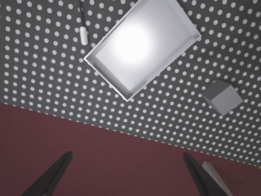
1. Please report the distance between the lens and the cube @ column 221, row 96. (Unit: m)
0.369
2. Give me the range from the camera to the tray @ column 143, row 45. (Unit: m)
0.379
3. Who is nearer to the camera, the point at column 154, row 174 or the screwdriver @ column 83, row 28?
screwdriver @ column 83, row 28
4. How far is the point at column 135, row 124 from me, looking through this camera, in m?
0.457
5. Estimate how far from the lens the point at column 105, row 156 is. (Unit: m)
1.638
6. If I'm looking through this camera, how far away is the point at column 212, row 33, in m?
0.375
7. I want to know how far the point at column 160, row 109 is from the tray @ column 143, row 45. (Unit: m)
0.184
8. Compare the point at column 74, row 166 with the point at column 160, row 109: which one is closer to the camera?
point at column 160, row 109
